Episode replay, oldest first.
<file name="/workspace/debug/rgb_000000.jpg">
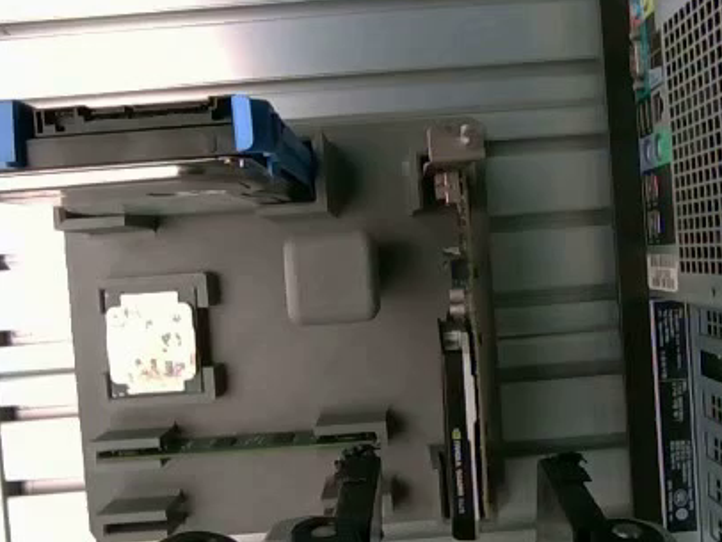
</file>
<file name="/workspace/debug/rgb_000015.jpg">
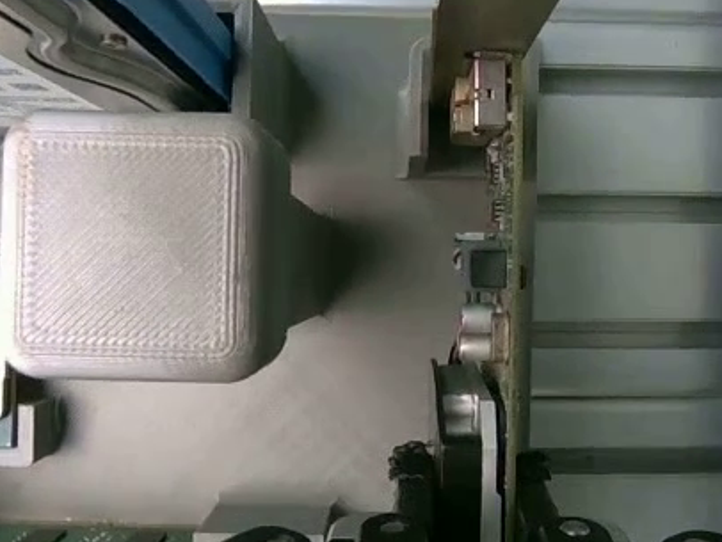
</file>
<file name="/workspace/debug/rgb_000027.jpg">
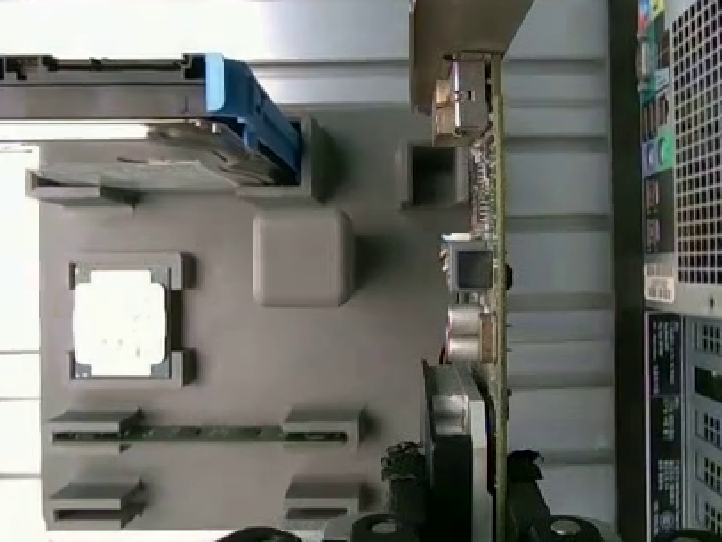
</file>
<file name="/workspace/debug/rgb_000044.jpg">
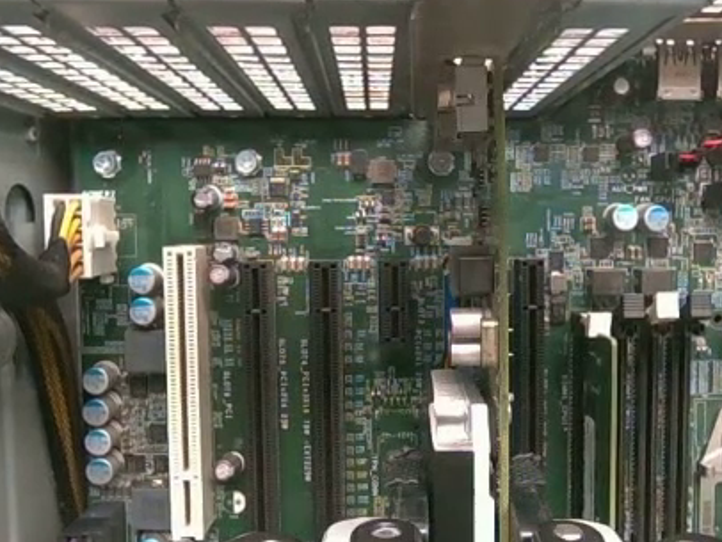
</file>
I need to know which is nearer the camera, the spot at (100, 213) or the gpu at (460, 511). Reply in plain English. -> The gpu at (460, 511).
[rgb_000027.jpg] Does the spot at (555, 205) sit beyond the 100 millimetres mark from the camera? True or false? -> True
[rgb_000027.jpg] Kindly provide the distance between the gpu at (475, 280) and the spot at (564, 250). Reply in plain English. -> Best guess: 211 millimetres.
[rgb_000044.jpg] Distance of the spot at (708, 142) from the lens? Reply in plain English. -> That's 185 millimetres.
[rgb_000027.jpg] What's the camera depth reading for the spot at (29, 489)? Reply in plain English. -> I'd estimate 366 millimetres.
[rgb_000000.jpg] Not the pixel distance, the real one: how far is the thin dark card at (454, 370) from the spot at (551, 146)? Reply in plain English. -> About 143 millimetres, straight-line.
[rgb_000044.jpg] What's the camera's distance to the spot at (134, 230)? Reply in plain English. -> The camera is 219 millimetres from the spot at (134, 230).
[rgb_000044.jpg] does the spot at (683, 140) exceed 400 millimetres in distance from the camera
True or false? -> False
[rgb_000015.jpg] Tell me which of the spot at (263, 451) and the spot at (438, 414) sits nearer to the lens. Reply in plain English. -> That would be the spot at (438, 414).
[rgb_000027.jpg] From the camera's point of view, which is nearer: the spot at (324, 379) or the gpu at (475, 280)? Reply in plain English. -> The gpu at (475, 280) sits closer.
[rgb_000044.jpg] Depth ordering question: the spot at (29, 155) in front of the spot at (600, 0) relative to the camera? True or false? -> False
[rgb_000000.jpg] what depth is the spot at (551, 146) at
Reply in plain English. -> The spot at (551, 146) sits about 358 millimetres away.
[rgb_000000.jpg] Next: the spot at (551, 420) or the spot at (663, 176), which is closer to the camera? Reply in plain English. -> Pretty sure it's the spot at (663, 176).
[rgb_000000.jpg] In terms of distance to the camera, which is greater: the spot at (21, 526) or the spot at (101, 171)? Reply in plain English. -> The spot at (21, 526) is farther.
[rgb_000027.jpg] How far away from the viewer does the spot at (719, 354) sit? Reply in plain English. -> Looks like 289 millimetres.
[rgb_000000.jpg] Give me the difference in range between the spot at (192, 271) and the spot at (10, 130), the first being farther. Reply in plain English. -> My estimate is 153 millimetres.
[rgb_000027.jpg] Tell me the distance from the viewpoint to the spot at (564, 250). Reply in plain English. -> Roughly 345 millimetres from the viewpoint.
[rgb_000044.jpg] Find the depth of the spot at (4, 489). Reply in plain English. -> About 193 millimetres from the camera.
